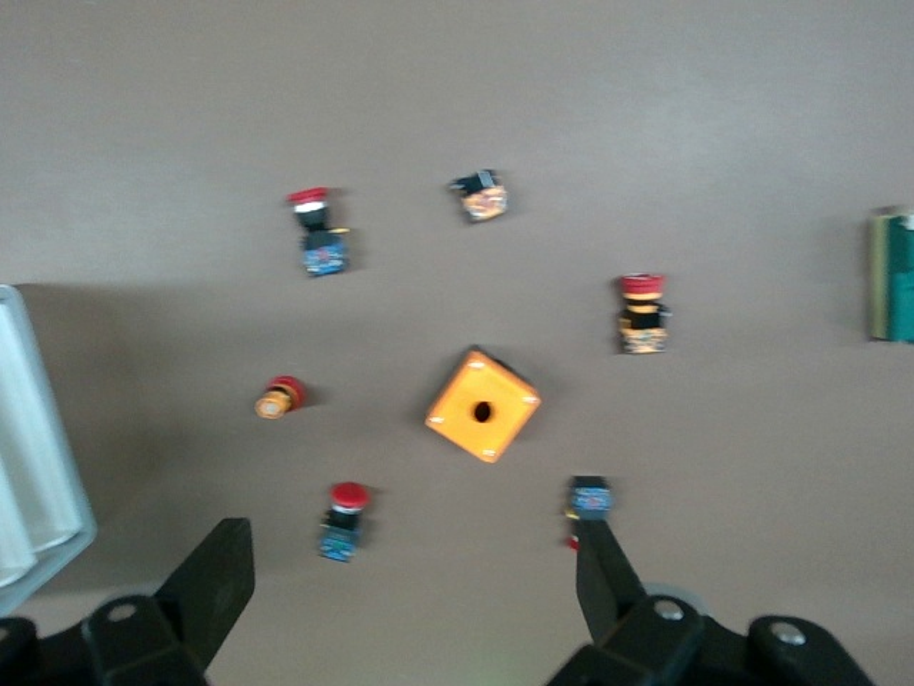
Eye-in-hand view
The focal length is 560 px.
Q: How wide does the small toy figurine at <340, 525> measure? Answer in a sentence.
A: My estimate is 0.039 m.
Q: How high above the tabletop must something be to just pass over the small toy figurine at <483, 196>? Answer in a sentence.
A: It reaches 0.030 m.
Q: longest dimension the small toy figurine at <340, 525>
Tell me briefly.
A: Roughly 0.083 m at its longest.
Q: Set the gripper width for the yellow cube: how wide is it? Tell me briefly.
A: About 0.077 m.
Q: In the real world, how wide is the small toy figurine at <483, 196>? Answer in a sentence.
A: It's about 0.039 m across.
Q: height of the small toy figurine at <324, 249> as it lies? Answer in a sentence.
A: It's 0.030 m tall.
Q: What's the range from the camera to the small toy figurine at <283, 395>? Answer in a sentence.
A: The camera is 0.541 m from the small toy figurine at <283, 395>.
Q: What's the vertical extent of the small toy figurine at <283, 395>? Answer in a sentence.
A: It's 0.048 m tall.
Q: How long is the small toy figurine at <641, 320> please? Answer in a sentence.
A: It comes to about 0.077 m.
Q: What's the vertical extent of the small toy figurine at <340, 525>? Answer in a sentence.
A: It's 0.032 m tall.
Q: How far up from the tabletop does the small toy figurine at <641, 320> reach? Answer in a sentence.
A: Its top is 0.028 m up.
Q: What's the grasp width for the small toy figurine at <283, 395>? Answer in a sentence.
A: It's about 0.034 m across.
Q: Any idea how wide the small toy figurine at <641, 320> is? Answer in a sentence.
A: It's about 0.041 m across.
